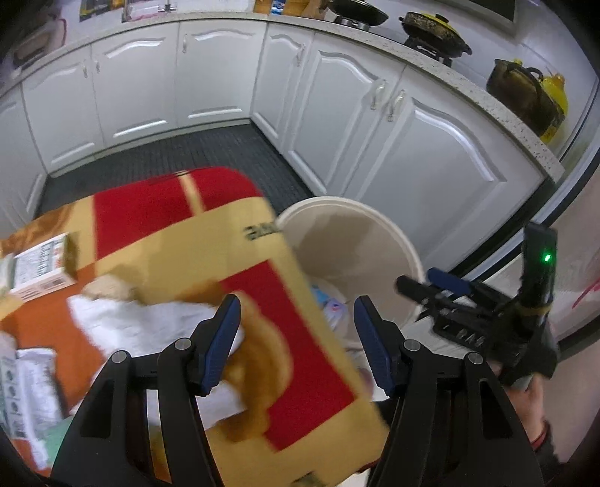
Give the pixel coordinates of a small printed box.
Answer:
(41, 266)

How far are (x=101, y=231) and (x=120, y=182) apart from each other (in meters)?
0.98

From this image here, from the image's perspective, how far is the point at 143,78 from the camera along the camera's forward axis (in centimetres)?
73.2

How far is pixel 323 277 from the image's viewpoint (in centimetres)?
58.6

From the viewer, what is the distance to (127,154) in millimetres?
973

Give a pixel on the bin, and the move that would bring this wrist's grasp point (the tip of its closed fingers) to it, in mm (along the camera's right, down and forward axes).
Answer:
(348, 232), offset (104, -59, 329)

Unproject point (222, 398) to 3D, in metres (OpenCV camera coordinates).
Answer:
(-0.057, 0.117, 0.141)

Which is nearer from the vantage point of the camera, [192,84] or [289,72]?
[289,72]

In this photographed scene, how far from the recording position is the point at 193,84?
928 mm

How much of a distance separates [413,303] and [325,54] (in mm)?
853

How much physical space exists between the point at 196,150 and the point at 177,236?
1.09m

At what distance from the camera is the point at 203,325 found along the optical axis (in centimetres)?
8.6

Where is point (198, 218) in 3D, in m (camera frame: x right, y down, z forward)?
(-0.108, -0.029, 0.236)

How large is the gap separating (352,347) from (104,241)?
31.8 centimetres

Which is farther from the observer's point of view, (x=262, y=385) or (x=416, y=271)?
(x=416, y=271)

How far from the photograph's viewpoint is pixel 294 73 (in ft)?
2.66

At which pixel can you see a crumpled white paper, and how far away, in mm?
(142, 321), 143 mm

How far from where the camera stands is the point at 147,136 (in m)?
1.02

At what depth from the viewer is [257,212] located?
262 mm

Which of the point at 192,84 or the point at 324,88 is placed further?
the point at 192,84

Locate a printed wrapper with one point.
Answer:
(26,390)
